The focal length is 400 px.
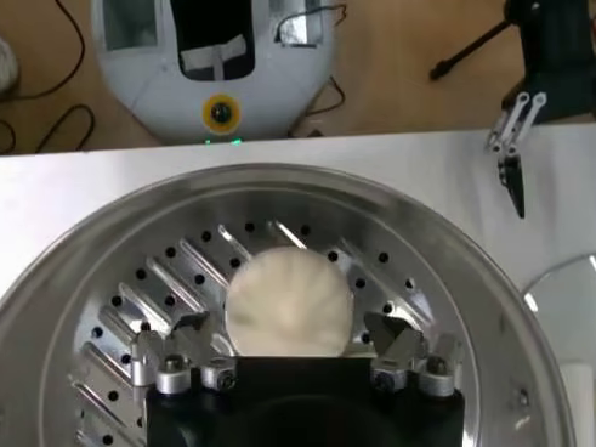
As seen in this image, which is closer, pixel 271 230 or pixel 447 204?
pixel 271 230

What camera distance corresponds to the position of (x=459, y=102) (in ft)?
4.020

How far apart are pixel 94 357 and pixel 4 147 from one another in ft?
3.610

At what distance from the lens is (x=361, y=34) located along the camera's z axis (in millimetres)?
1181

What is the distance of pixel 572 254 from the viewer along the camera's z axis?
1.510 feet

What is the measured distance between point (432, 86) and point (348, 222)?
109.7cm

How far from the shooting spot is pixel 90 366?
0.806 ft

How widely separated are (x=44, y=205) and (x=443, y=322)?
367 mm

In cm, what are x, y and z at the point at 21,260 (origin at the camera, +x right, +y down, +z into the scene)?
(-27.0, 3.6, 37.2)

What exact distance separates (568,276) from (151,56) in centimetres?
85.4

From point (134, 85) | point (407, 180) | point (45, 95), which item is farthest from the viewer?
point (45, 95)

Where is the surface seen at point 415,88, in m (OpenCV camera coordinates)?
(0.343, -0.397, 1.207)

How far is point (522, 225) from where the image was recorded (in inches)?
17.77

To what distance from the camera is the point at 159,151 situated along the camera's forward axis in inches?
15.44

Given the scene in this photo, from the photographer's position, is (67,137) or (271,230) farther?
(67,137)

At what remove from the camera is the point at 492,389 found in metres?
0.243

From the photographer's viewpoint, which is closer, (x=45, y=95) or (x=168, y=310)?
(x=168, y=310)

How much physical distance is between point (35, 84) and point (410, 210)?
122.4 cm

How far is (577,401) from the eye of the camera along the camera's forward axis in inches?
9.19

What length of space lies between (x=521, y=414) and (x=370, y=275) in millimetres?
109

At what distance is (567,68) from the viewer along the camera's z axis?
1.240ft

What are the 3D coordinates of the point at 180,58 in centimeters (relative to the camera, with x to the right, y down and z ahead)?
(-25.8, -35.8, 86.5)

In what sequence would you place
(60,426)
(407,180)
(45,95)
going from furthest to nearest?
1. (45,95)
2. (407,180)
3. (60,426)
